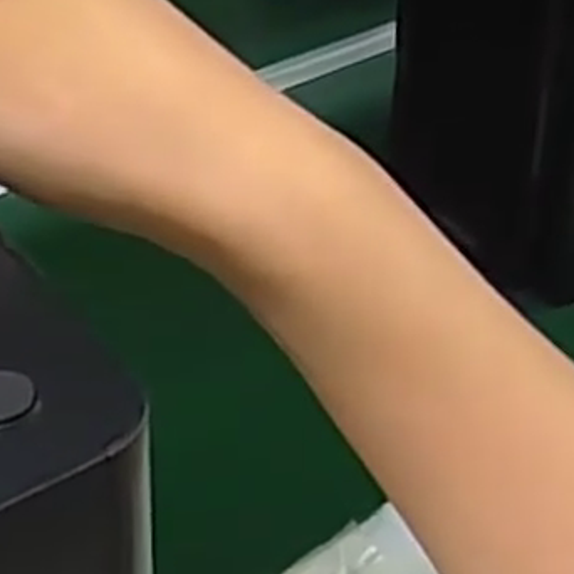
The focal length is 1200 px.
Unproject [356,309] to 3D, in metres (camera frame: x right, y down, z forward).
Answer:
(0.014, 0.005, 0.243)

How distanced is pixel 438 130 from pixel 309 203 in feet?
1.946

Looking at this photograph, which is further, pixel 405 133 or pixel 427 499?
pixel 405 133

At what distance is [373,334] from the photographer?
24.5 cm

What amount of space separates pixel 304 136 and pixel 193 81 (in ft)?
0.085

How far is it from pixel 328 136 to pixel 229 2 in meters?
1.189

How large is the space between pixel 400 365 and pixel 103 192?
0.070m

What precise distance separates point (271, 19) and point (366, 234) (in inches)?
45.16

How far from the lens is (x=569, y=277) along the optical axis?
76.0cm

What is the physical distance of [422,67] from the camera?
0.814 meters

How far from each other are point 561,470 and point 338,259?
0.065 meters

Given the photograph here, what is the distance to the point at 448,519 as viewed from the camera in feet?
0.863

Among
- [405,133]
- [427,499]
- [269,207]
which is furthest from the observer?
[405,133]

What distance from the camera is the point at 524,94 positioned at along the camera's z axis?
739 millimetres

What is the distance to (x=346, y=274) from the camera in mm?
240

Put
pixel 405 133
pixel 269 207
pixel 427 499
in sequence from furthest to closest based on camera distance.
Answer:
1. pixel 405 133
2. pixel 427 499
3. pixel 269 207

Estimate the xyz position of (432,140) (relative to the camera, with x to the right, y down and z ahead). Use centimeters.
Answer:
(10.1, -10.2, 82.8)

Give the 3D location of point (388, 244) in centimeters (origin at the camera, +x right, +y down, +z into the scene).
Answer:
(2.1, -0.9, 24.2)

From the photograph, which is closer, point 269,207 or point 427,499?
point 269,207

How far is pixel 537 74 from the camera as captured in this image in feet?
2.371

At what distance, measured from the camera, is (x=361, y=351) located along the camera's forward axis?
0.815 ft

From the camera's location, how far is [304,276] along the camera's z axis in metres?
0.242
